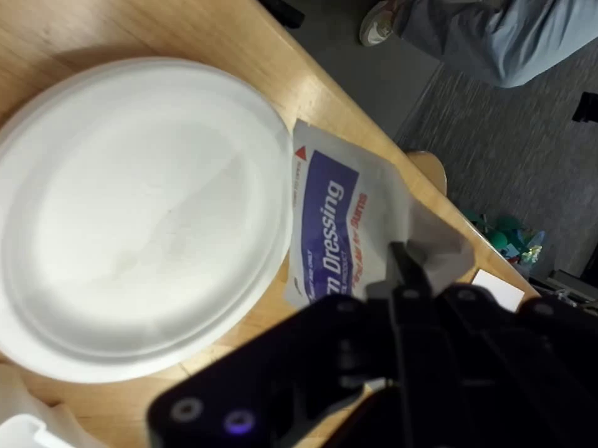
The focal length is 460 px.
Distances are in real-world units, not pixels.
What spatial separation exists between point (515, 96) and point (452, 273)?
300.9 cm

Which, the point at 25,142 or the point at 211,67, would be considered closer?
the point at 25,142

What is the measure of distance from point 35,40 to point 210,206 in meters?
0.101

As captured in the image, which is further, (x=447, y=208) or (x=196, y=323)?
(x=447, y=208)

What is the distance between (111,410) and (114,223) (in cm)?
12.5

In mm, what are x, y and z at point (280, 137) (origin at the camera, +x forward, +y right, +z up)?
(243, -10, 46)

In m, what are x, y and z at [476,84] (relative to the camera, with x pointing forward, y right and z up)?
(2.415, 0.964, 0.755)

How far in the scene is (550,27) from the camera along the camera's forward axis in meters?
1.133

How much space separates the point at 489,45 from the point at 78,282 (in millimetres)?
1338

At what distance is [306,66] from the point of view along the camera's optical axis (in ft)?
0.848

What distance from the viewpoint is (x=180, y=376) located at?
294 millimetres

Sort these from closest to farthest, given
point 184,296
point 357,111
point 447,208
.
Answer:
point 184,296
point 357,111
point 447,208

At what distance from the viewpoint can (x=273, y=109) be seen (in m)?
0.235

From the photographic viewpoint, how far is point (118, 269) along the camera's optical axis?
220 mm

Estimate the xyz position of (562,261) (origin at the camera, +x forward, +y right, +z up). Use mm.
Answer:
(4587, 2744, -387)

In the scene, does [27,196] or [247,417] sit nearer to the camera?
[247,417]

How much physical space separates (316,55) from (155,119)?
153.0 cm

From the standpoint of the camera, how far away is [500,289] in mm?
624

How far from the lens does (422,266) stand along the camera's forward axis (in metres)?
0.145

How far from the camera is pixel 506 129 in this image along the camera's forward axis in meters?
2.815

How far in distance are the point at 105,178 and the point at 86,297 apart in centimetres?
5.6

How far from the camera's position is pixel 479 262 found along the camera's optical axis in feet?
1.772

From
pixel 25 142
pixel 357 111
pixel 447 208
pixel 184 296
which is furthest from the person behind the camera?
pixel 447 208
